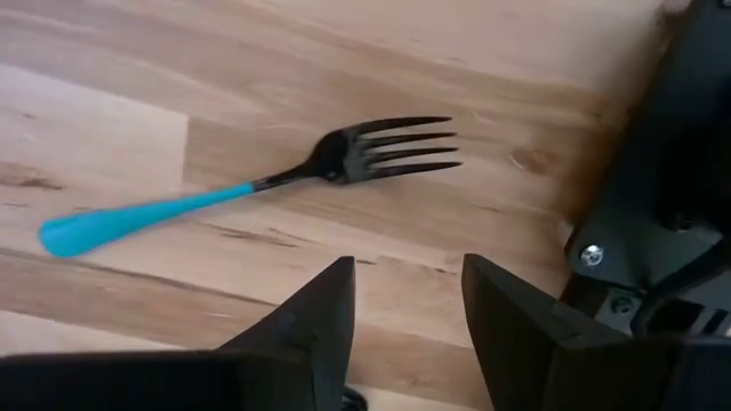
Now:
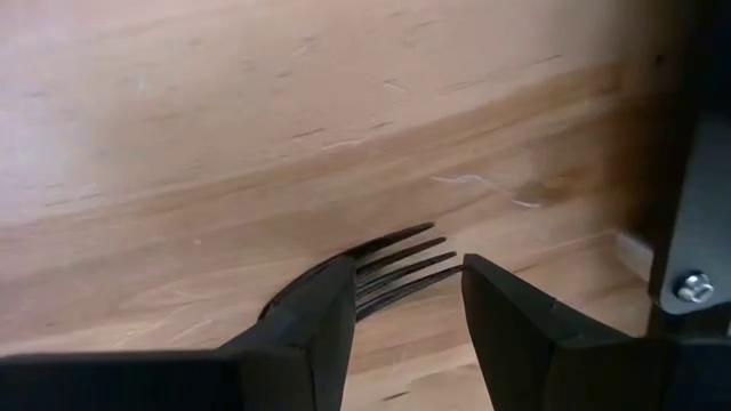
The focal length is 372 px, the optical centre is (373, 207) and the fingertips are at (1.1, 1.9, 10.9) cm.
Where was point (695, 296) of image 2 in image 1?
[590, 259]
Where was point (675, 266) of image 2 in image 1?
[584, 237]
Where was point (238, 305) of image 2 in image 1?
[310, 125]
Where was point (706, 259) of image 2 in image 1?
[605, 238]
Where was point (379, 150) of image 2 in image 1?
[448, 74]
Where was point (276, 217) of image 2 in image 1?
[366, 78]
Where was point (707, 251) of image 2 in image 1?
[607, 233]
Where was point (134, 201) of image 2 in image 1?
[297, 22]
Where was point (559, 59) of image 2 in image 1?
[573, 78]
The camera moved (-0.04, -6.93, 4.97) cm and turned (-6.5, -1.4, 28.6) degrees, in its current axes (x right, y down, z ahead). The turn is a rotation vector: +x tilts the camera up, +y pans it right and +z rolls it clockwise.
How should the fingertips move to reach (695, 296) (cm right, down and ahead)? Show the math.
Match in image 1: (590, 259)
Lens distortion: small
Without the rotation = (590, 259) rotated by (6.5, 1.4, -28.6) degrees = (592, 104)
Disparity in y = 104 - 296 = -192 px
Pixels from centre = 104 - 207 = -103 px
Depth = (focal length * move down - pixels from centre * move ahead) / disparity = (372 * (-6.93) - (-103) * 4.97) / (-192) = (-2577.96 - (-511.91)) / (-192) = -2066.05 / (-192) = 10.8 cm
Right of the camera: about 9.5 cm
Down from the camera: about 2.6 cm
Offset = (right, down, depth) - fingertips = (9.5, 2.6, 10.8) - (1.1, 1.9, 10.9) = (8.4, 0.7, -0.1) cm
Would closing now pinch that exact spot? no
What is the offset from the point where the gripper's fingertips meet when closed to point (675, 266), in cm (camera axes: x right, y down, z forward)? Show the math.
Match in image 1: (584, 237)
Lens distortion: small
Without the rotation = (584, 237) rotated by (6.5, 1.4, -28.6) degrees = (577, 87)
Disparity in y = 87 - 266 = -179 px
Pixels from centre = 87 - 207 = -120 px
Depth = (focal length * move down - pixels from centre * move ahead) / disparity = (372 * (-6.93) - (-120) * 4.97) / (-179) = (-2577.96 - (-596.4)) / (-179) = -1981.56 / (-179) = 11.1 cm
Right of the camera = (x - centre x) * depth / focal length = (675 - 373) * 11.1 / 372 = 9.0 cm
Down from the camera = (y - centre y) * depth / focal length = (266 - 207) * 11.1 / 372 = 1.8 cm
Offset = (right, down, depth) - fingertips = (9.0, 1.8, 11.1) - (1.1, 1.9, 10.9) = (7.9, -0.1, 0.2) cm
Would closing now pinch that exact spot? no
